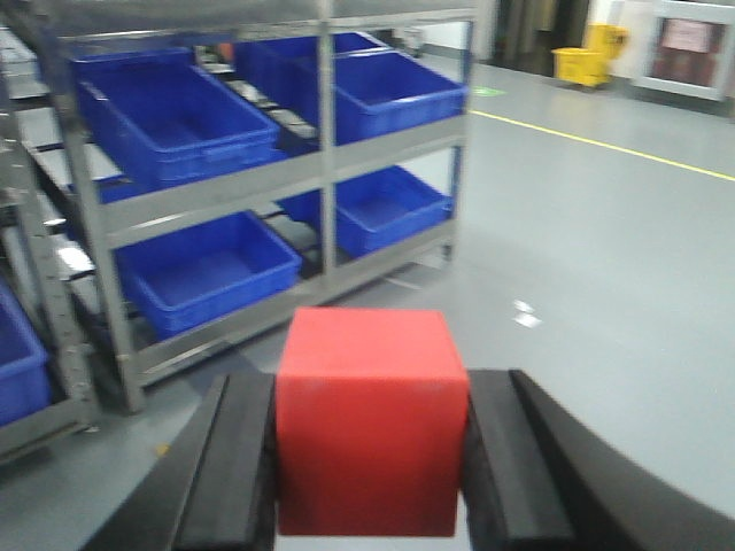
Please report the distance between the lens and pixel x=209, y=100. In m, please. Format: JSON
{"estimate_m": 1.58}
Please report the distance between the lens and pixel x=288, y=49. In m, please. Format: JSON
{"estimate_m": 1.77}
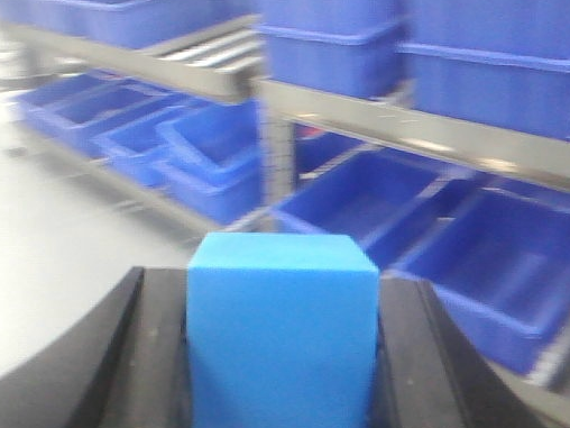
Please report the distance between the lens and pixel x=97, y=115. In m, please. Format: JSON
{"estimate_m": 2.54}
Please report the distance between the lens and pixel x=504, y=227. In m, please. Format: JSON
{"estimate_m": 1.66}
